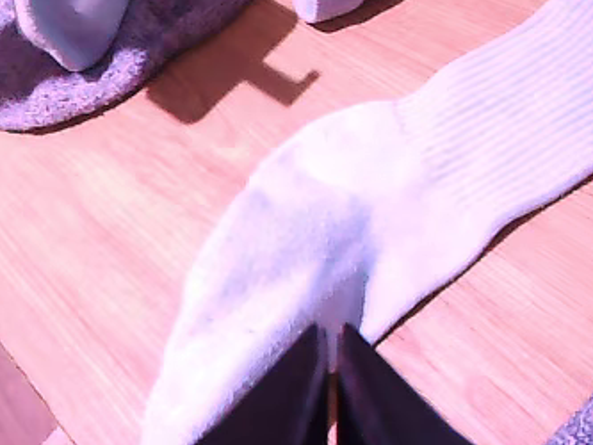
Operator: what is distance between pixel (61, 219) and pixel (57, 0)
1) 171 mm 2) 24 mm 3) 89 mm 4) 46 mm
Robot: 3)
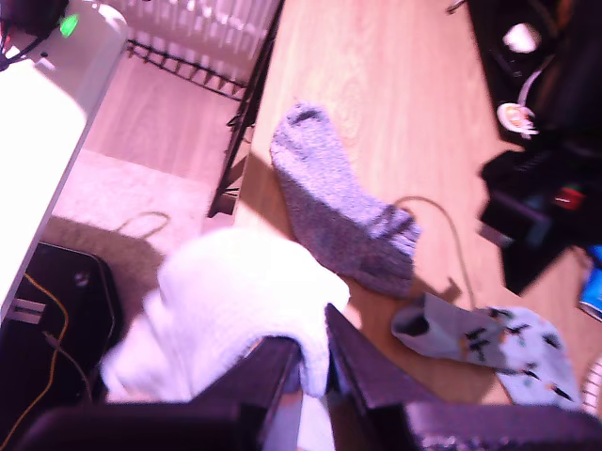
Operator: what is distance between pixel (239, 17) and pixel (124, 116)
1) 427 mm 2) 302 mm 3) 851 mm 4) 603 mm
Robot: 1)
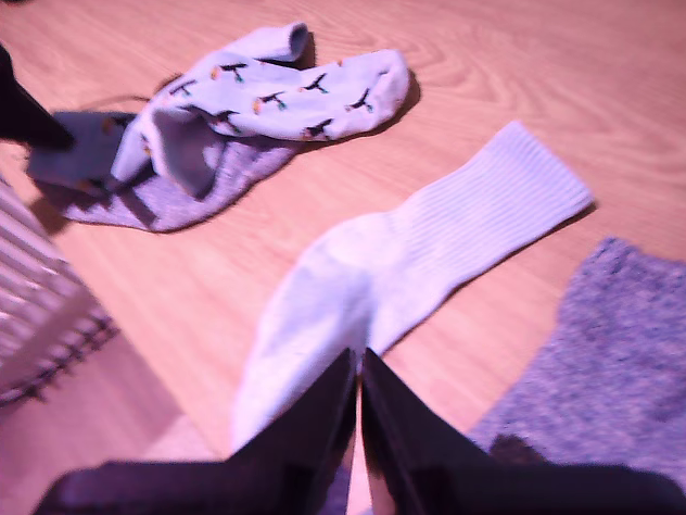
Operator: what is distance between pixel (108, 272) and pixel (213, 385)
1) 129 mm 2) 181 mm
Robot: 1)
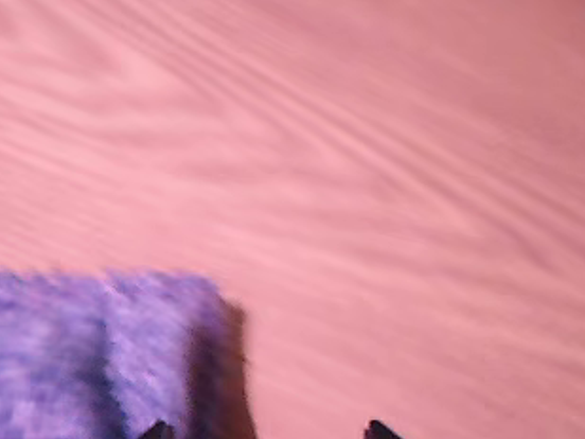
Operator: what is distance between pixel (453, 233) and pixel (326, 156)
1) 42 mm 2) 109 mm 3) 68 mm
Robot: 1)
